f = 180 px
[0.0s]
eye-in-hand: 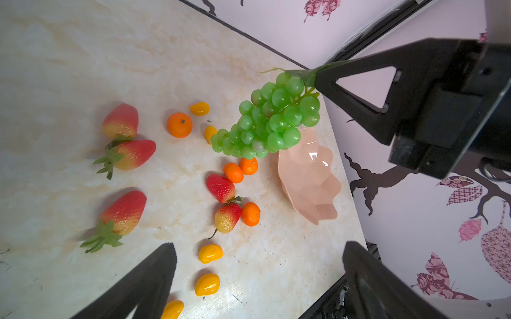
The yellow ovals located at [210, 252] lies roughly 0.226 meters from the fingertips.
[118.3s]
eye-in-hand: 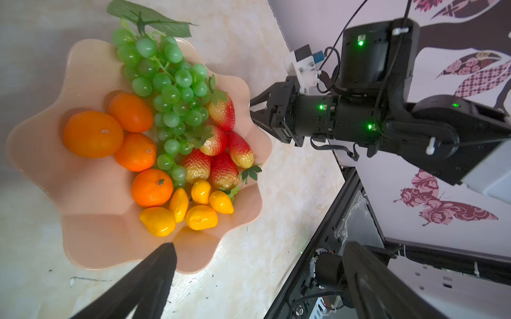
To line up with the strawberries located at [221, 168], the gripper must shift left.
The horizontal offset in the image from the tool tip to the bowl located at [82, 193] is 0.174 meters to the left.
